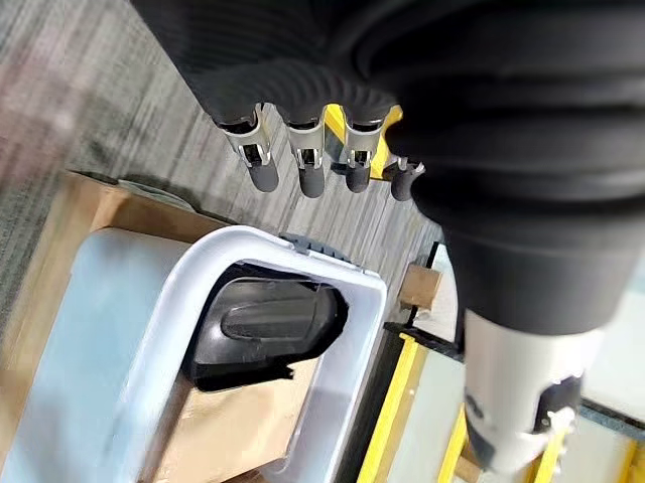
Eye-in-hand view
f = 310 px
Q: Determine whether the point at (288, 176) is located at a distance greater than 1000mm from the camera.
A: nope
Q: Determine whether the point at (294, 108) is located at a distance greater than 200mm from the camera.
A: nope
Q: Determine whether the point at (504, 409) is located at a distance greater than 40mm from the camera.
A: yep
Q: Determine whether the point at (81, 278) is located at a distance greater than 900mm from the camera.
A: nope
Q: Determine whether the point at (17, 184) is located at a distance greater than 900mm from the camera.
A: nope
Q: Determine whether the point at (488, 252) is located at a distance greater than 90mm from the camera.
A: nope
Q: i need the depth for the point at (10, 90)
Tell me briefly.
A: Roughly 408mm.
